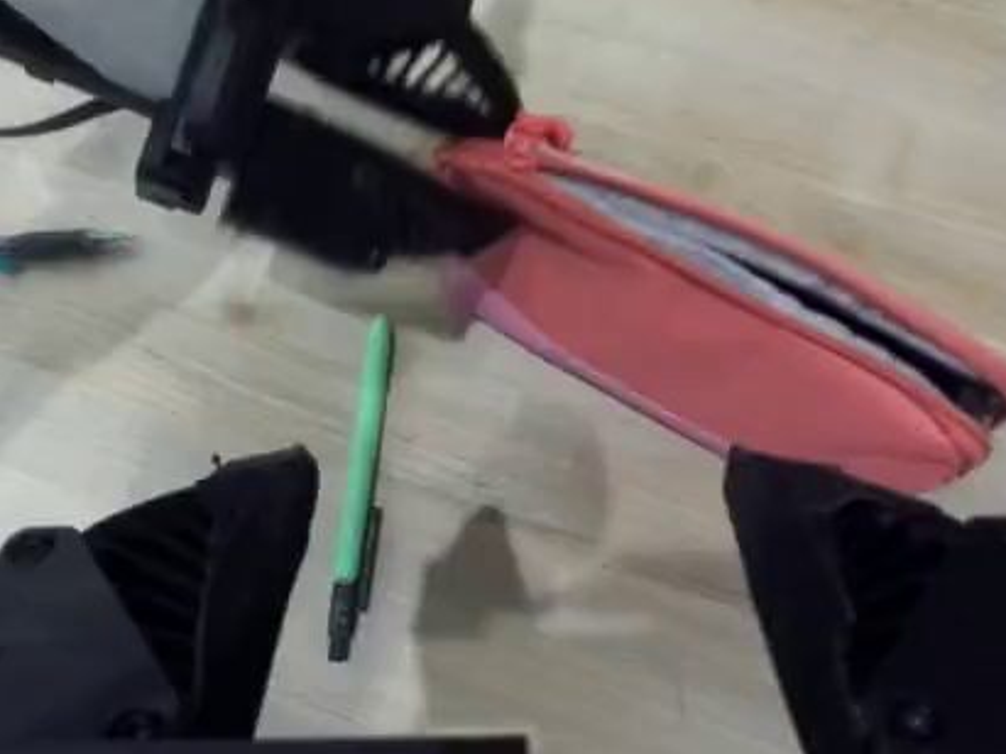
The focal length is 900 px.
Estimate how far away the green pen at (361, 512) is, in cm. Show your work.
Actual size ≈ 14.4 cm
Edges: (342, 658), (387, 318)
Size in the image = √((387 − 342)² + (658 − 318)²) = 343 px
Depth = focal length × actual size / size in the image = 900 × 14.4 / 343 = 37.8 cm
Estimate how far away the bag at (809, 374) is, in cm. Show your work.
Actual size ≈ 17.6 cm
Edges: (521, 226), (980, 462)
Size in the image = √((980 − 521)² + (462 − 226)²) = 516 px
Depth = focal length × actual size / size in the image = 900 × 17.6 / 516 = 30.7 cm
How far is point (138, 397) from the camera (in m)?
0.40
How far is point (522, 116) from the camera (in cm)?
31.8
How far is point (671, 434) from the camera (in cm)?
37.9
